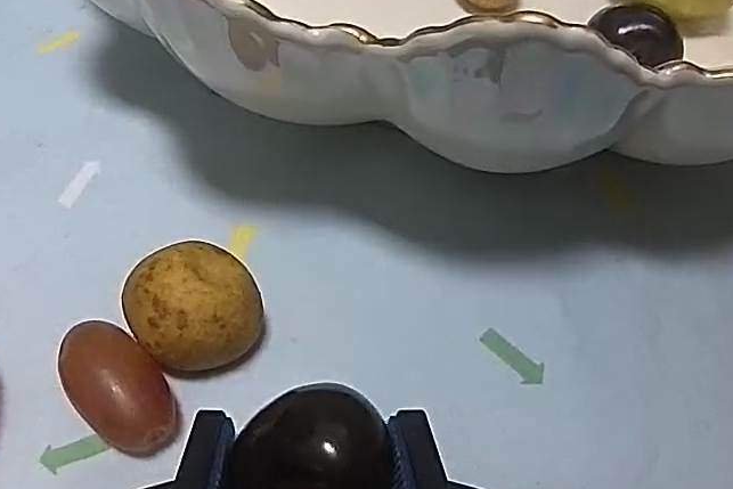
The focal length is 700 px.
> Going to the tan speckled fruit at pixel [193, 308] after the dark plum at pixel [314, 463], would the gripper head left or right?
Left.
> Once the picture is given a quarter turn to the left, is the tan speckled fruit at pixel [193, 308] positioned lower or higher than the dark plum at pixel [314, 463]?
Lower.
